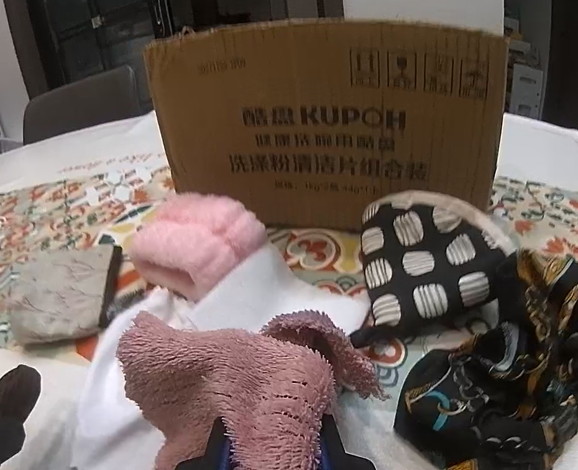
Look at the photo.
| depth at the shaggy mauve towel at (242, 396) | 0.11 m. |
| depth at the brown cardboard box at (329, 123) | 0.24 m. |
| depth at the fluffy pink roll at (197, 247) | 0.21 m. |
